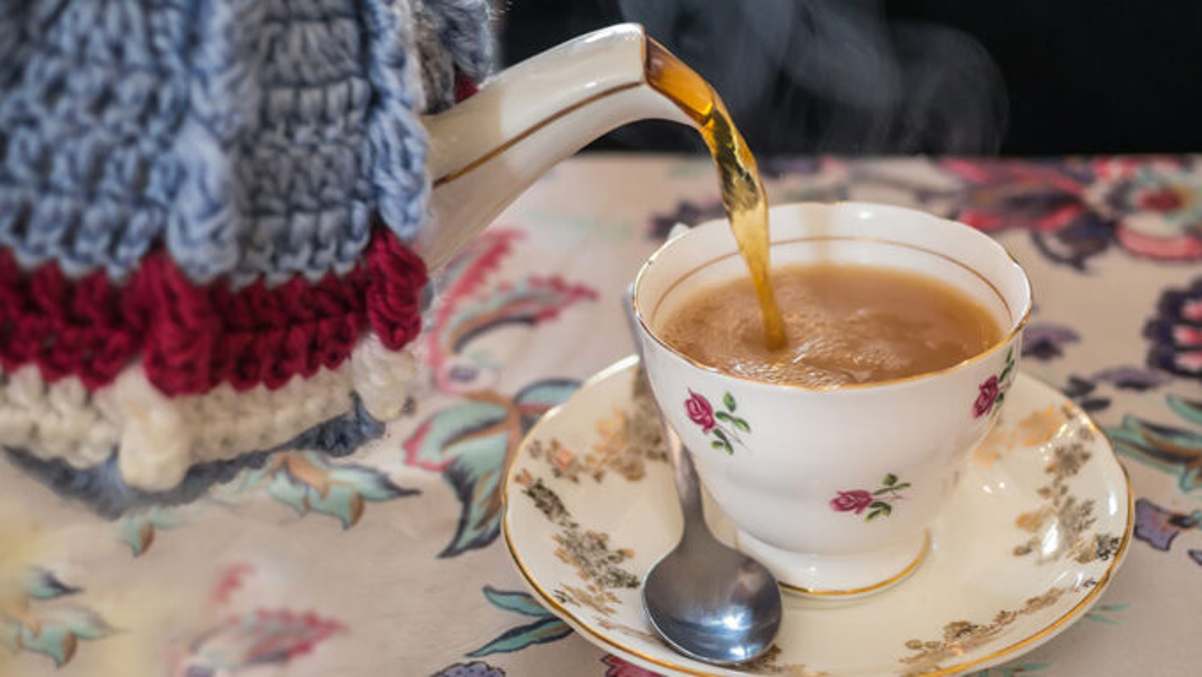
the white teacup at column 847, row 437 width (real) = 8 cm
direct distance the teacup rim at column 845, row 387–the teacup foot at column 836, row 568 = 5 cm
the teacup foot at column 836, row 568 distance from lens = 39 cm
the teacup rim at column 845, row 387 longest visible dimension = 9 cm
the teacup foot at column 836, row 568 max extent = 4 cm
